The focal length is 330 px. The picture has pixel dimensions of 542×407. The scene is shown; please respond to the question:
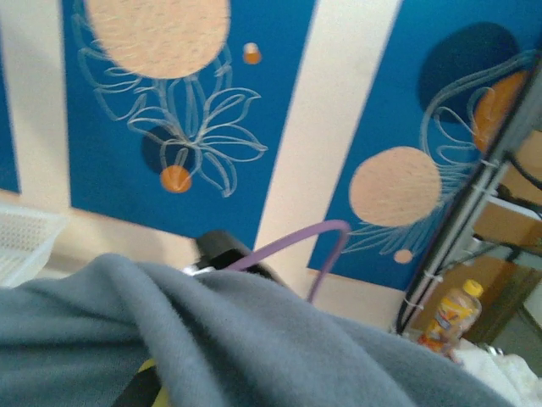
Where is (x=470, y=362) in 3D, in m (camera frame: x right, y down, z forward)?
(0.430, 0.344, 0.713)

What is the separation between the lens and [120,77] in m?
0.596

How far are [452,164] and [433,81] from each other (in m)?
0.160

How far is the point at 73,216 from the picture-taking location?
74.0cm

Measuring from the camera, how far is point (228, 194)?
680mm

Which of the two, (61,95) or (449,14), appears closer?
(449,14)

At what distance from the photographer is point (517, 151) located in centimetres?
57.2

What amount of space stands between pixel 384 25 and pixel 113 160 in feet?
1.820

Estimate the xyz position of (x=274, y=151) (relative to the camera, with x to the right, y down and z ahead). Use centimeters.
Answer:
(0.6, -9.8, 63.2)

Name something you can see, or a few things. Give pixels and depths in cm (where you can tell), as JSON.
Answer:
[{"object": "grey cloth", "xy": [253, 347], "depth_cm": 7.0}, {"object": "purple cable", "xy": [292, 237]}]

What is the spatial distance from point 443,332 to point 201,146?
2.070 ft

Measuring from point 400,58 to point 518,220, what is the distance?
39.4 centimetres

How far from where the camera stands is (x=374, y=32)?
0.531 meters

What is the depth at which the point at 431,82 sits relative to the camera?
0.558m

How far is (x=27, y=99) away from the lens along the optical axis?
631 millimetres

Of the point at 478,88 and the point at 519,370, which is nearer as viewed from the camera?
the point at 478,88

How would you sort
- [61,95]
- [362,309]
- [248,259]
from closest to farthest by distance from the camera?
[248,259] < [61,95] < [362,309]

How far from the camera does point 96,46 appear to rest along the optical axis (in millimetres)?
575
